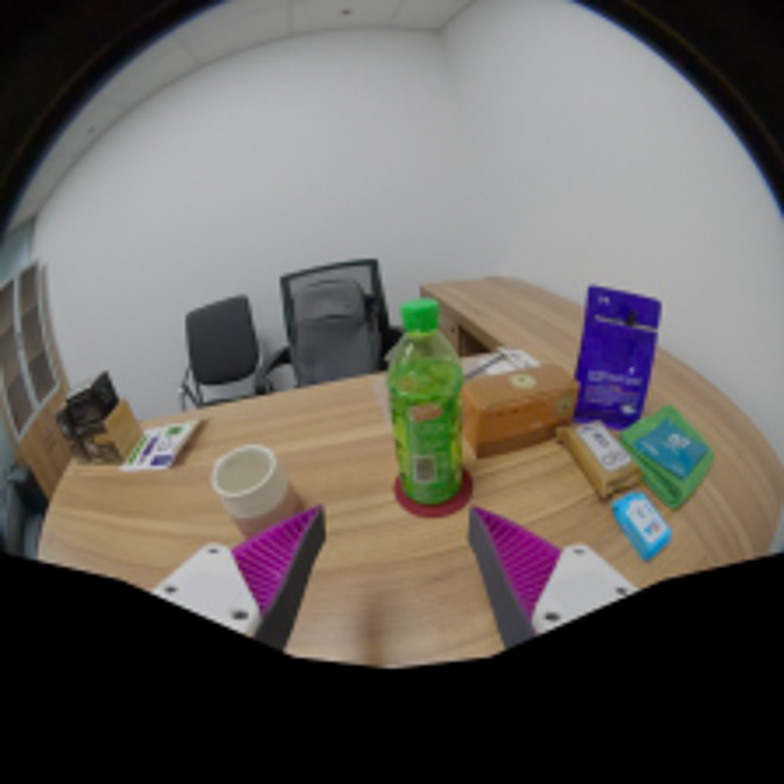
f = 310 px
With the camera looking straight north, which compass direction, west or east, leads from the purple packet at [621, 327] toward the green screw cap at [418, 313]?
West

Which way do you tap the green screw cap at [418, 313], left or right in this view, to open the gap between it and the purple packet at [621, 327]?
Left

